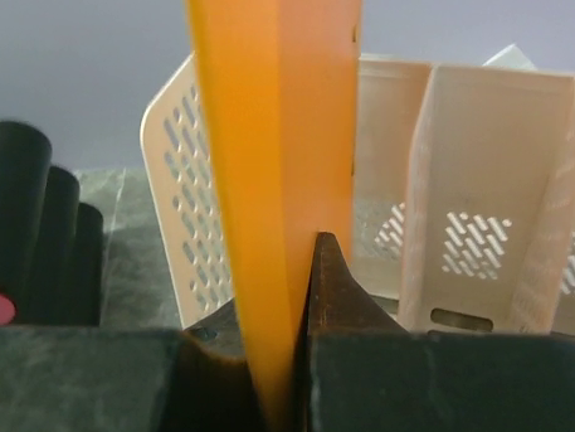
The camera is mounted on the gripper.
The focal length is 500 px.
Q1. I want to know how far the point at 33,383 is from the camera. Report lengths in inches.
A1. 1.3 inches

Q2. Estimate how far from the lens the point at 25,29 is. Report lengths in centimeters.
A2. 55.4 centimeters

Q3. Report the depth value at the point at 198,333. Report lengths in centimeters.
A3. 7.8 centimeters

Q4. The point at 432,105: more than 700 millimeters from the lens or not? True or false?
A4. False

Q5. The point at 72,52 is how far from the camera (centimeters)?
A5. 57.0 centimeters

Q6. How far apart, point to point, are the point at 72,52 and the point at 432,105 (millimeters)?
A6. 451 millimeters

